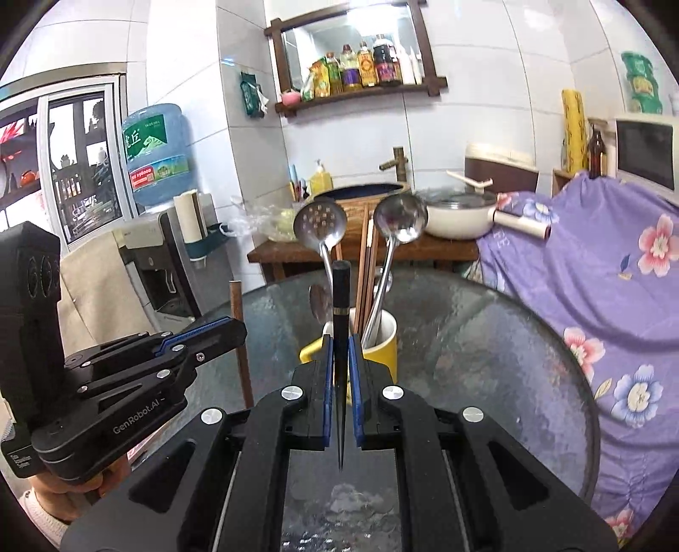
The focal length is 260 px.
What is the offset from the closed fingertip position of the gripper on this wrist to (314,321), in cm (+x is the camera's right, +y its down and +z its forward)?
(-4.8, 5.4, 37.1)

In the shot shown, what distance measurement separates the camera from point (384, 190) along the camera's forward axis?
1.010 meters

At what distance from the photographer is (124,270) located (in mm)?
829

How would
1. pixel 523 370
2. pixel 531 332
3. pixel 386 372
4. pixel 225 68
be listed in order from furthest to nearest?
pixel 225 68, pixel 531 332, pixel 523 370, pixel 386 372

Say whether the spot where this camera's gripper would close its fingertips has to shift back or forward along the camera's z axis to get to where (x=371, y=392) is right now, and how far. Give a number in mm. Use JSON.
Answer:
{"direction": "back", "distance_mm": 48}

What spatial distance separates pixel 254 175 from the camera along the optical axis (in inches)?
37.80

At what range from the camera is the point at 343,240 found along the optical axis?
0.864 meters

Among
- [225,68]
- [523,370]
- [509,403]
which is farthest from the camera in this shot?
[225,68]

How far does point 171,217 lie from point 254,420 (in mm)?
901

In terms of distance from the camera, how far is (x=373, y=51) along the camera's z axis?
770 mm

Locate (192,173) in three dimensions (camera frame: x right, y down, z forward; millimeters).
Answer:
(-603, -414, 900)

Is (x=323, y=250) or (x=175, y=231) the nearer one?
(x=323, y=250)

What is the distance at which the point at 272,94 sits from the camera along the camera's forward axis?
3.292 ft

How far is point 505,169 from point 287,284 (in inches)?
31.95

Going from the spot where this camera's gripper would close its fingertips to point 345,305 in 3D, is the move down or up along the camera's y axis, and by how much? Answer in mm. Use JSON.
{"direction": "up", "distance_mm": 24}

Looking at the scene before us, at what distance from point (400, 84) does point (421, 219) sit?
86.5cm

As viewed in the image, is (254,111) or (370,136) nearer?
(254,111)

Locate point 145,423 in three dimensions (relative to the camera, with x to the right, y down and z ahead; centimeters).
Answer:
(-6.8, 5.3, 6.2)

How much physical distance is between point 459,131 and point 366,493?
1199 millimetres

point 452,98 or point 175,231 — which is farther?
point 452,98

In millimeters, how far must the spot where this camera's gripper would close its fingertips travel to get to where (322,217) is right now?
212

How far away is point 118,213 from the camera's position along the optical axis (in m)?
0.810

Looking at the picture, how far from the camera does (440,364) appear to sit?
13.66 inches

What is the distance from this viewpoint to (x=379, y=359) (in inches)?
10.56

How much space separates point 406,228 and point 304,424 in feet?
0.918

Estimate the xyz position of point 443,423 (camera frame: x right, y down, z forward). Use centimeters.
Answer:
(3.2, 4.6, 6.6)

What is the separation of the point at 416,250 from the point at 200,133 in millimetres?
914
